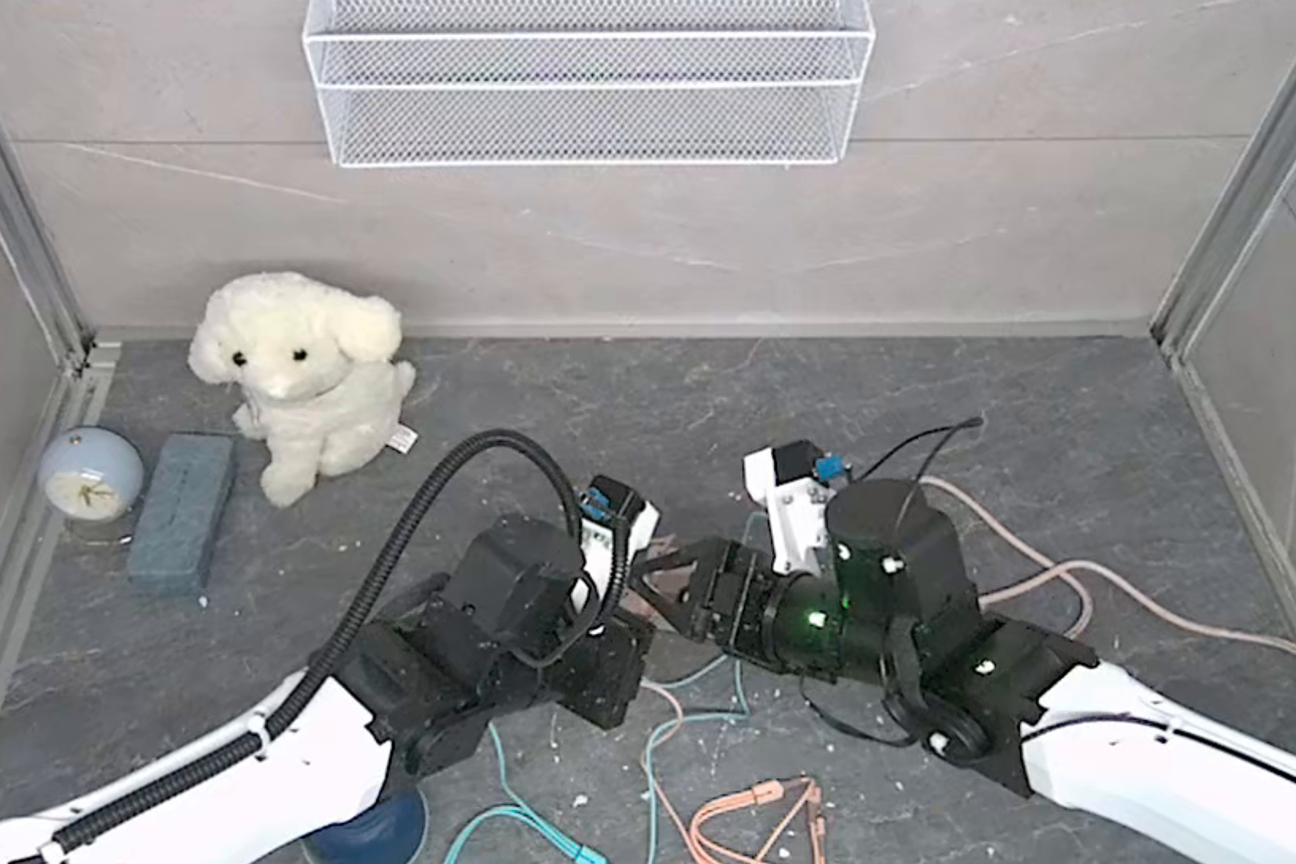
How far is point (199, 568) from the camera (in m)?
1.02
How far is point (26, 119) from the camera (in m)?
1.08
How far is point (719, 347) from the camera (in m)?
1.22
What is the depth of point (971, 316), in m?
1.26
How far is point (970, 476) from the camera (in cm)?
111.7
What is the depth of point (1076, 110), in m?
1.06
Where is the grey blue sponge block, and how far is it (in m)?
(189, 487), 1.067 m
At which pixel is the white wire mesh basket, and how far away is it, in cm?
(483, 78), 95.6 cm
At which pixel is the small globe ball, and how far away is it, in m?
(91, 474), 1.022 m
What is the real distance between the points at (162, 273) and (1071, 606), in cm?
93.0
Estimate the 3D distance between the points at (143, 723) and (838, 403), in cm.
71.7
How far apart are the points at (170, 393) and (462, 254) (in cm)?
33.1
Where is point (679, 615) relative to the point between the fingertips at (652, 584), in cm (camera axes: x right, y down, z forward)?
1.1, 1.0, -7.7
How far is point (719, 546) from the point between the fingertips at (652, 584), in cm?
9.6
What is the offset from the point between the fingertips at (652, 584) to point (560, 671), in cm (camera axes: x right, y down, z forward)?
-6.3, 3.8, -11.1
